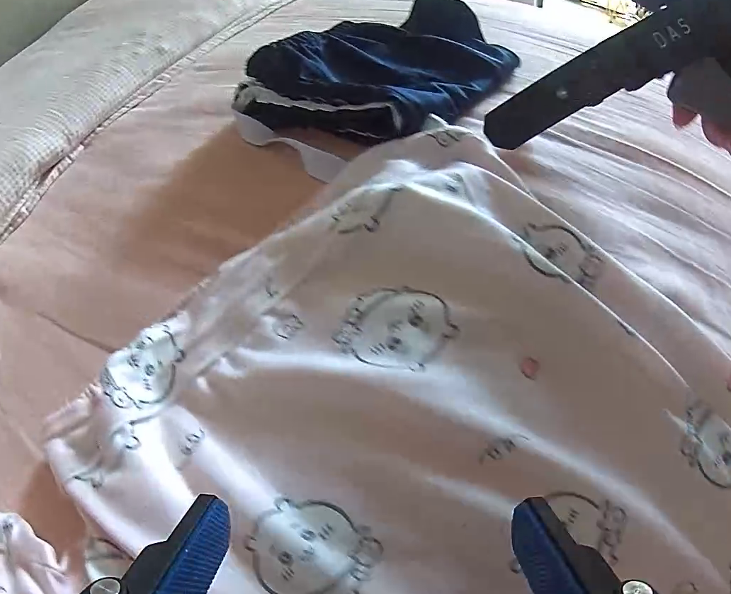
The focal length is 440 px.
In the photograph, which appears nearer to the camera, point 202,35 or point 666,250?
point 666,250

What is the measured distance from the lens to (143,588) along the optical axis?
0.063 meters

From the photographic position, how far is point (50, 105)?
1.370 feet

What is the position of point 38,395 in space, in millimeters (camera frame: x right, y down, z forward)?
(-236, 58, 246)

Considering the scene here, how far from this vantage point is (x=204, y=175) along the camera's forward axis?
36.7 centimetres

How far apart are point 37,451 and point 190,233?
195 mm

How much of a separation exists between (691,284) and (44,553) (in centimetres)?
45.7

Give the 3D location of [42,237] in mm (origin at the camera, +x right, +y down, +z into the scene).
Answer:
(-321, -77, 352)

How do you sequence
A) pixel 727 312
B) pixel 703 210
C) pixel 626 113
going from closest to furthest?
pixel 727 312 → pixel 703 210 → pixel 626 113

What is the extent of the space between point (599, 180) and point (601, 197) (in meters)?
0.023

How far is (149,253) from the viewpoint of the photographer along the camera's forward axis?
31.5cm

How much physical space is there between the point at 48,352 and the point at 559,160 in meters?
0.428

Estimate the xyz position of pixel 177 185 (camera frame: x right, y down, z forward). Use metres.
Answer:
(-0.169, -0.108, 0.366)

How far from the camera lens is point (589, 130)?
0.353 metres

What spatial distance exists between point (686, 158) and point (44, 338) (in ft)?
1.949

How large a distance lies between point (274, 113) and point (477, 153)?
19.1 centimetres

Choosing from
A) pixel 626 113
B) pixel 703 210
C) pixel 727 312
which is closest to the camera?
pixel 727 312

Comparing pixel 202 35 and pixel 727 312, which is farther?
pixel 202 35

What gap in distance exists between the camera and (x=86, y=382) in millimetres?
247

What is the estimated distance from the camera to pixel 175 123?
44.0 centimetres

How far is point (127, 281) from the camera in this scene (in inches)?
11.82

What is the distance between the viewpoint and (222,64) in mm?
509

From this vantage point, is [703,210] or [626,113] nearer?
[703,210]
